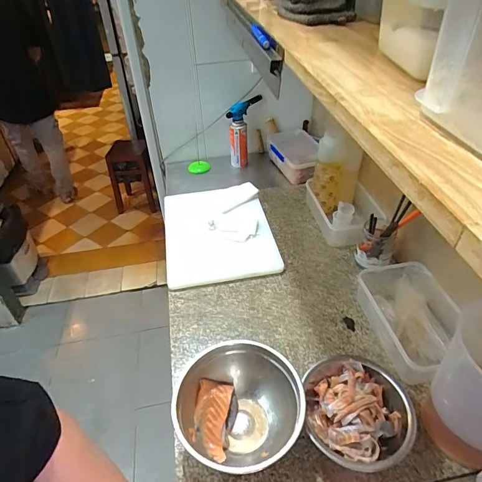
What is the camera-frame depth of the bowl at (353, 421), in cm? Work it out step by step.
Edge pixels: (359, 357), (360, 472)
Real size parallel to the image plane ≈ 19.6 cm
Apparent size = √((360 − 359)² + (472 − 357)²) = 115 px
Focal length ≈ 360 px
Depth = focal length × real size / apparent size = 360 × 19.6 / 115 = 61.4 cm
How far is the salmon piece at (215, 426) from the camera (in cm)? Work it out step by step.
Edge pixels: (220, 382), (211, 459)
Real size parallel to the image plane ≈ 13.8 cm
Apparent size = √((220 − 211)² + (459 − 382)²) = 78 px
Depth = focal length × real size / apparent size = 360 × 13.8 / 78 = 63.7 cm
